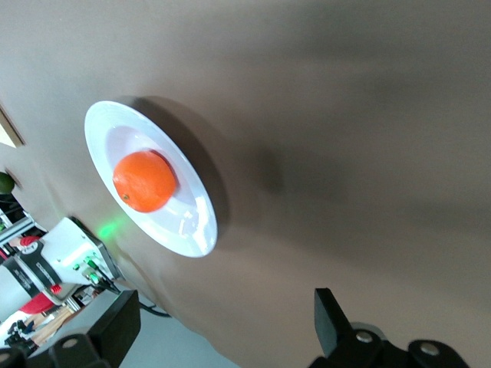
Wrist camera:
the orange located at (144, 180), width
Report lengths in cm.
About 7.0 centimeters
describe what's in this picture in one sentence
An orange fruit sits on a white plate on a greyish-brown surface, with black gripper fingers at the bottom edge and some equipment at the lower left.
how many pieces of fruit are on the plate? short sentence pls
There is one piece of fruit on the plate.
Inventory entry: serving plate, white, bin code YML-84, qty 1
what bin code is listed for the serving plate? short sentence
The bin code is YML-84.
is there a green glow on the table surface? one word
Yes
